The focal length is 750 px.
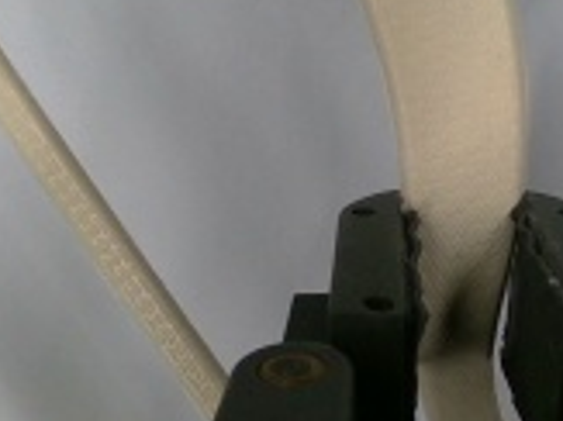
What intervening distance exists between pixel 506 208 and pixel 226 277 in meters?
0.069

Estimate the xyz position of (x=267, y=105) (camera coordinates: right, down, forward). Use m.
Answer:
(-0.002, -0.019, 0.138)

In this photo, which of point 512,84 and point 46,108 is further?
point 46,108

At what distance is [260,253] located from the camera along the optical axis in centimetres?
14.3

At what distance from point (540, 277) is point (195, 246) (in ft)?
0.260

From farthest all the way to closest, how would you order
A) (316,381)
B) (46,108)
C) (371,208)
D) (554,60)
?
(46,108) → (554,60) → (371,208) → (316,381)

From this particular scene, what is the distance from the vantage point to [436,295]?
92 millimetres

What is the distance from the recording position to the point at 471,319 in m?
0.091

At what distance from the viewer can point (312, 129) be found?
13.7cm

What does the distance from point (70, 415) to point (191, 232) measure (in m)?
0.048

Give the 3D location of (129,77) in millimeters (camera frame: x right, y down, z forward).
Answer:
(-27, -24, 145)

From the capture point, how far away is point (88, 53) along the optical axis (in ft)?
0.480

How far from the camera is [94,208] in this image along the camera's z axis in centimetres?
15.0

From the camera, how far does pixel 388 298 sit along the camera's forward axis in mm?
76

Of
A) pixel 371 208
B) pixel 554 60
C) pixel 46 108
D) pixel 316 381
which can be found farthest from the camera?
pixel 46 108

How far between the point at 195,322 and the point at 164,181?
28 mm

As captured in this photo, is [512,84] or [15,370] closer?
[512,84]

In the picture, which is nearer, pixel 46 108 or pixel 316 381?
pixel 316 381

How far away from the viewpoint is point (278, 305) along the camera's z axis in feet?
0.470

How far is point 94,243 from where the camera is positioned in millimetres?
150

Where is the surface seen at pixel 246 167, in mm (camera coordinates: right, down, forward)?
(-6, -8, 141)

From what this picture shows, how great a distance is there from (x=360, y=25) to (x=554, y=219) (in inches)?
2.29

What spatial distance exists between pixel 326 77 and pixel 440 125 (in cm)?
5.0
